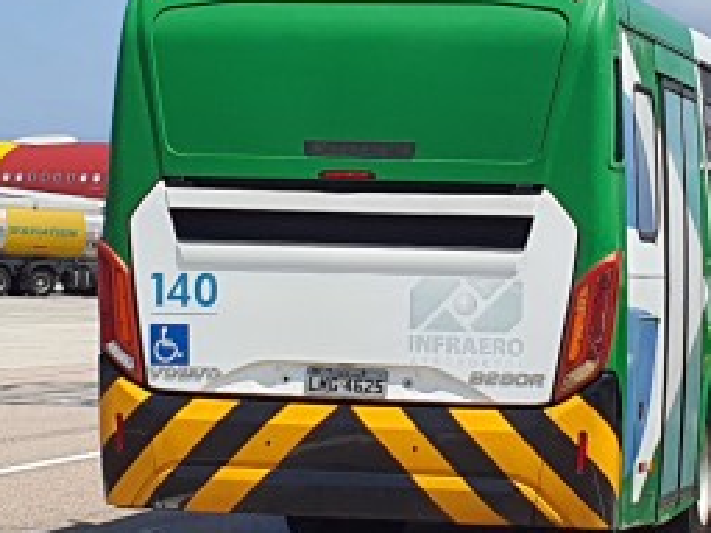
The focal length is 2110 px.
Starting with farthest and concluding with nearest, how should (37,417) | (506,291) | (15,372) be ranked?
1. (15,372)
2. (37,417)
3. (506,291)

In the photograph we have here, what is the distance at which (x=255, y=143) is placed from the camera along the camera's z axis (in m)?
9.75

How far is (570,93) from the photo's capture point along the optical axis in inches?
370

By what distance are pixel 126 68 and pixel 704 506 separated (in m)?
4.06

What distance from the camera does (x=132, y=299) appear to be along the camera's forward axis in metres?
9.87

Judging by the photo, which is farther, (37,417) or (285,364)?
(37,417)

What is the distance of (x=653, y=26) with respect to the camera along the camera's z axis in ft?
34.4

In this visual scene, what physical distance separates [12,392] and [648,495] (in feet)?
52.9

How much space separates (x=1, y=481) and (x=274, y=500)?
613cm

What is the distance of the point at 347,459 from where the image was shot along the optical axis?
952 cm

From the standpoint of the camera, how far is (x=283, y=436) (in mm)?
9621

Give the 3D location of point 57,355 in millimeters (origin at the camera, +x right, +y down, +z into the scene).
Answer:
(-4679, 1396, 33590)

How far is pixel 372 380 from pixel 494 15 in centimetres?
175

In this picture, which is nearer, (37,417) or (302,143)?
(302,143)

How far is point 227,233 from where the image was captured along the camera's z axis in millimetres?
9795

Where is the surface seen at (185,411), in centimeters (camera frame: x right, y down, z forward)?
(-78, 66, 975)

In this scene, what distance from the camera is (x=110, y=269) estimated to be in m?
9.95

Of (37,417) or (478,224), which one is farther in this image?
(37,417)

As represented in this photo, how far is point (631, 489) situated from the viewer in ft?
31.5

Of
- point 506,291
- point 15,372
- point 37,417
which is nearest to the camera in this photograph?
point 506,291

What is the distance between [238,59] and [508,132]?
1.34 m

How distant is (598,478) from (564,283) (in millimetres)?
872

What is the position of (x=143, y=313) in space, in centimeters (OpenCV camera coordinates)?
(-98, 22, 985)
